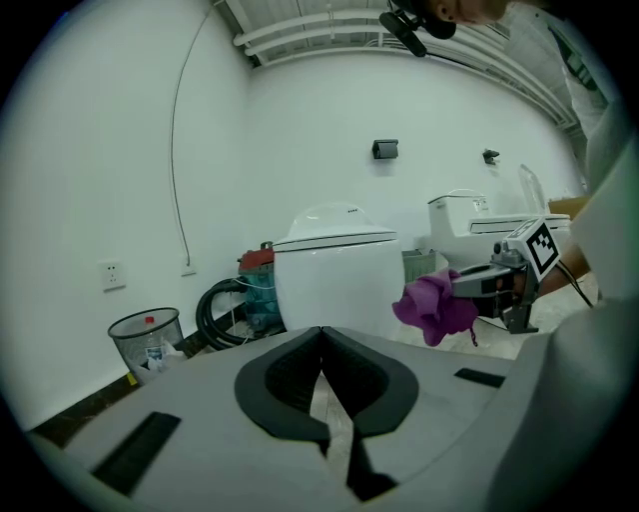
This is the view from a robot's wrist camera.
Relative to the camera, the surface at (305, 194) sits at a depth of 42.9 inches.
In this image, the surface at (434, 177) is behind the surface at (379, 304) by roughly 25.6 inches.
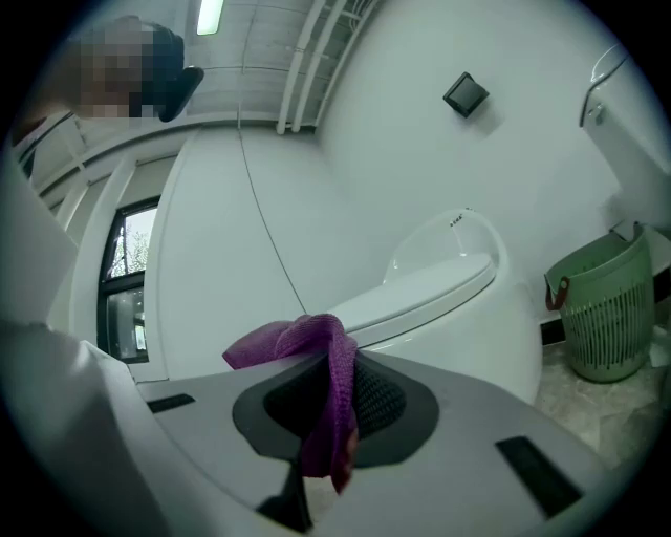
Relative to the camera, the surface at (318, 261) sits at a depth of 42.3 inches.
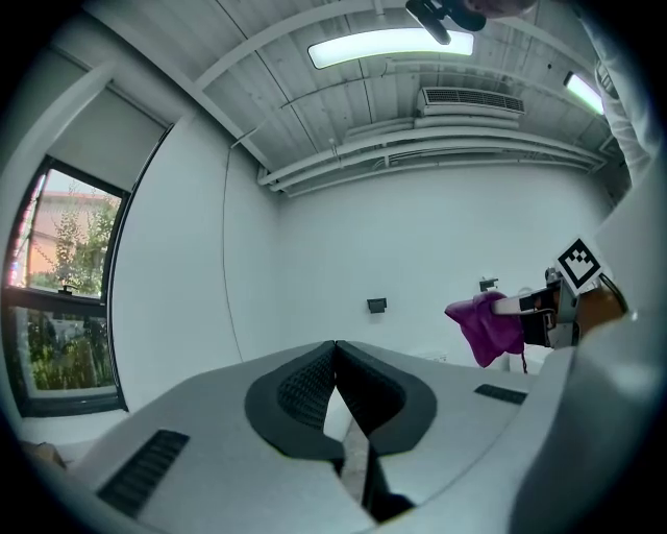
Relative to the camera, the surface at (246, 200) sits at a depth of 58.9 inches.
